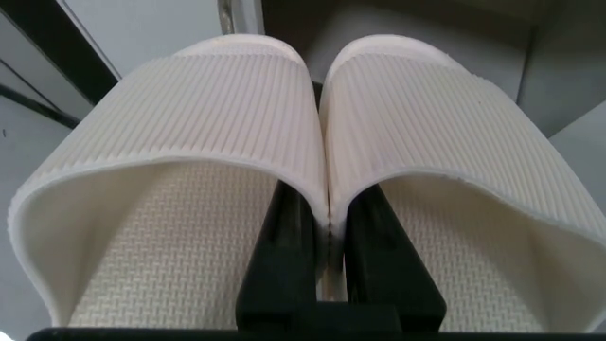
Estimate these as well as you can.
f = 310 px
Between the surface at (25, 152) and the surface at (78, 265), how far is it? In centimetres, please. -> 141.5 cm
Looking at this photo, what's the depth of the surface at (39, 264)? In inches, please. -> 5.3 in
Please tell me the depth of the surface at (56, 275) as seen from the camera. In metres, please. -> 0.143 m
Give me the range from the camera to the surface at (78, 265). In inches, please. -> 6.0 in
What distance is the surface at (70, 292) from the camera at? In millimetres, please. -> 149 mm
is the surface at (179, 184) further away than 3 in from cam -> Yep
